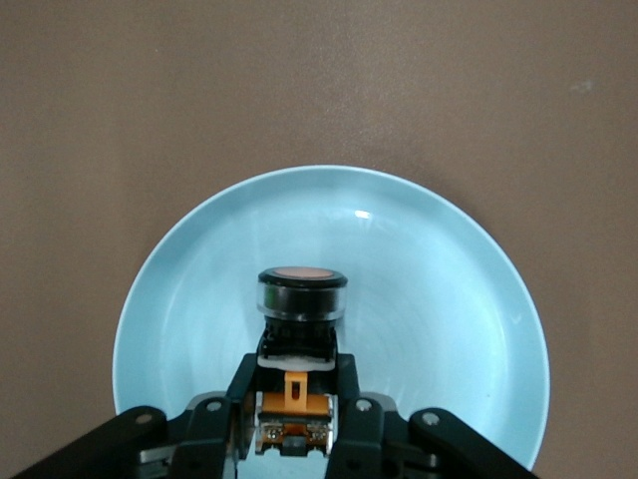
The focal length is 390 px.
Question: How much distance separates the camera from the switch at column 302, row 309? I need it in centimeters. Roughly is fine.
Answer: 14 cm

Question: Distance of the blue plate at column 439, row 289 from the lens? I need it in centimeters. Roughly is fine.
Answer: 17 cm

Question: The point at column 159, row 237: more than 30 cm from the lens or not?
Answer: no

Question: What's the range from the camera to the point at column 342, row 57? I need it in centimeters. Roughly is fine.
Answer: 17 cm

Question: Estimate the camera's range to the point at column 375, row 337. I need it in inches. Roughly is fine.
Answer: 7 in

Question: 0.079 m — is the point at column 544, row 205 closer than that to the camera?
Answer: no

